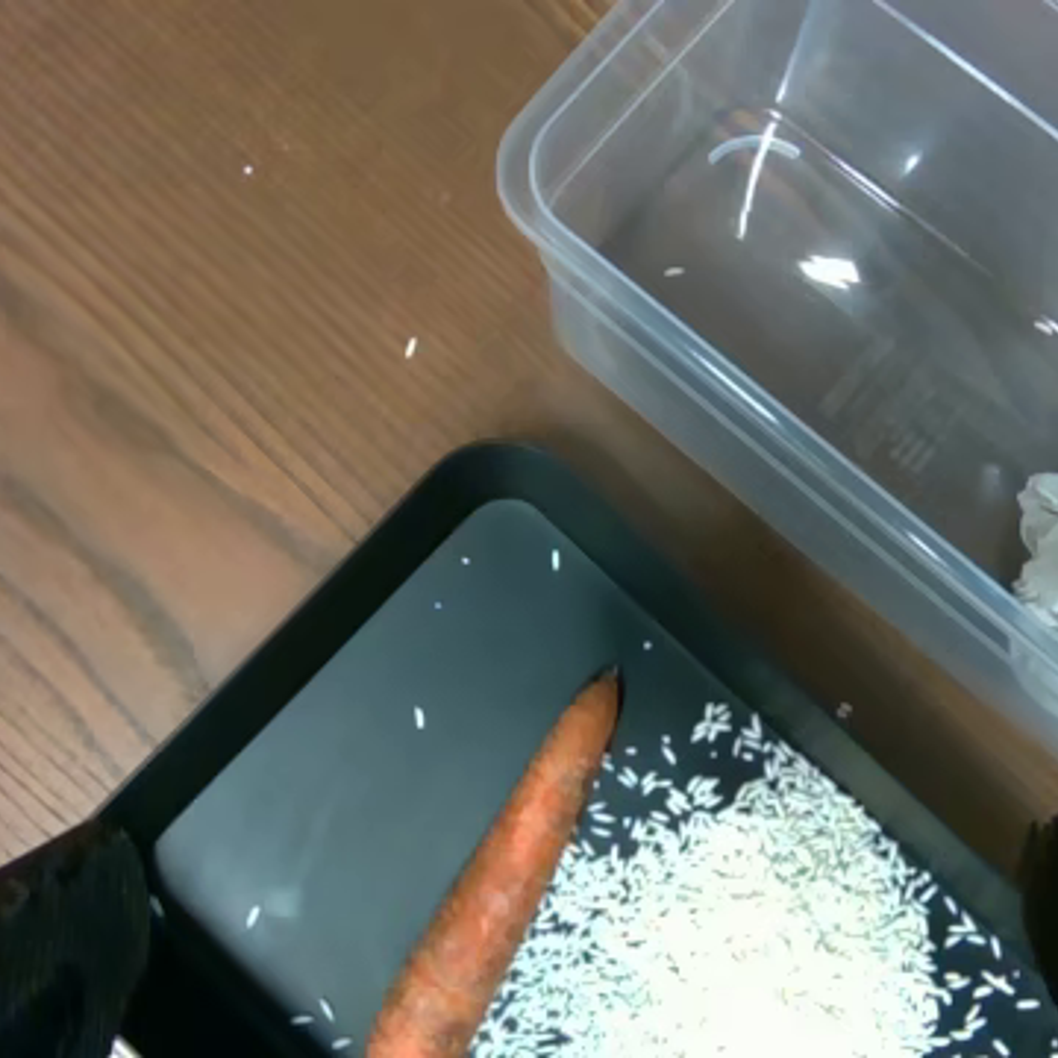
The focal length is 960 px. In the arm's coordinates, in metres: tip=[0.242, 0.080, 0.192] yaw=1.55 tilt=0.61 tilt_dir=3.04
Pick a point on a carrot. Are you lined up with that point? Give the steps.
Carrot: pixel (456, 968)
Where the gripper would land, going straight down: (534, 742)
Error right in the image ≈ -0.021 m
Error up in the image ≈ -0.060 m
Image right, in the arm's axes = (cos(yaw), sin(yaw)) = (cos(1.55), sin(1.55)) = (0.021, 1.000)
Image up, in the arm's axes = (-sin(yaw), cos(yaw)) = (-1.000, 0.021)
Move = error right * image right + error up * image up = -0.021 * (0.021, 1.000) + (-0.060) * (-1.000, 0.021) = (0.060, -0.022) m
New position = tip + move = (0.242, 0.080) + (0.060, -0.022) = (0.302, 0.058) m
Distance to move = sqrt(0.060^2 + (-0.022)^2) = 0.064 m
Lined up (within 0.02 m)? 0.064 >= 0.02, so no
